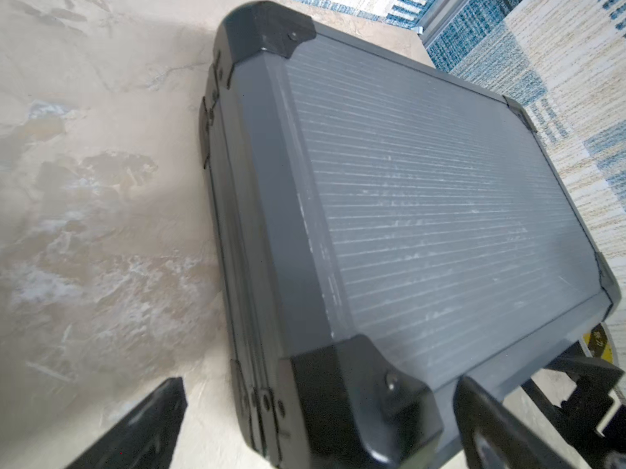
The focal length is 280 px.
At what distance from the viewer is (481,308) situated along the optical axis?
14.2 centimetres

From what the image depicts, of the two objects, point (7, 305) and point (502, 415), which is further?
point (7, 305)

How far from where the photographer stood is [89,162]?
17.5 centimetres

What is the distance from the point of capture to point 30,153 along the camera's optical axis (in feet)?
0.534

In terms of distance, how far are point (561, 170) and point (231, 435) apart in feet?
1.740

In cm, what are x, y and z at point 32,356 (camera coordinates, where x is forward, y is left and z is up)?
(13.6, 13.1, -5.4)

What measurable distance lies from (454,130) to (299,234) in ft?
0.518

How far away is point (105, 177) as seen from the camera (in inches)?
6.95

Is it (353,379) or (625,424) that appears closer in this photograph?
(353,379)

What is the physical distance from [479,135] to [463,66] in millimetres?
371

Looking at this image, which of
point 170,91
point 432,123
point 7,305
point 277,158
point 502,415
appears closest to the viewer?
point 502,415

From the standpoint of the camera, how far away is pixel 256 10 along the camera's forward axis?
0.137 meters

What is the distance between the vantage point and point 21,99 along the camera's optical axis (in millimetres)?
170

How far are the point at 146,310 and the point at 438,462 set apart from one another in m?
0.157

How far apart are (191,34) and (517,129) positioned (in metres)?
0.320

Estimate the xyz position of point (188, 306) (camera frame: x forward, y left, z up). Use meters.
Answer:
(0.172, 0.075, -0.040)

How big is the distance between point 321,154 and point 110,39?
8.06 inches

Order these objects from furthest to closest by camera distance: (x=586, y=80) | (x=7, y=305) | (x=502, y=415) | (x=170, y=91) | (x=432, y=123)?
(x=586, y=80) → (x=170, y=91) → (x=432, y=123) → (x=7, y=305) → (x=502, y=415)

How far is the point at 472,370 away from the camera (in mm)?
125

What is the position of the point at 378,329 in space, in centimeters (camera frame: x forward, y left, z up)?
(10.8, -2.5, -3.4)

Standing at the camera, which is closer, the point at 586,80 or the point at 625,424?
the point at 625,424

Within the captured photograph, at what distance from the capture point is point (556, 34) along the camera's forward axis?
38.4 cm

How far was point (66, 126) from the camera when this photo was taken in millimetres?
177
